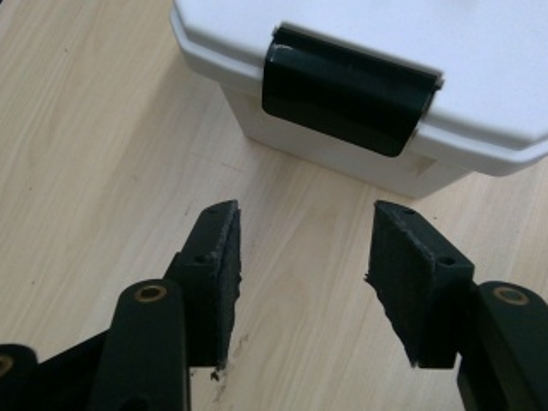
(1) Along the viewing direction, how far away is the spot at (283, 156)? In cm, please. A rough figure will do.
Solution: 29 cm.
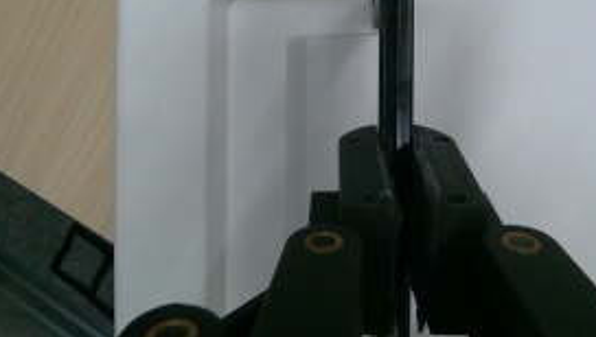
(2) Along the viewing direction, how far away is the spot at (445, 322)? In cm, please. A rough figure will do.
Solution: 8 cm.
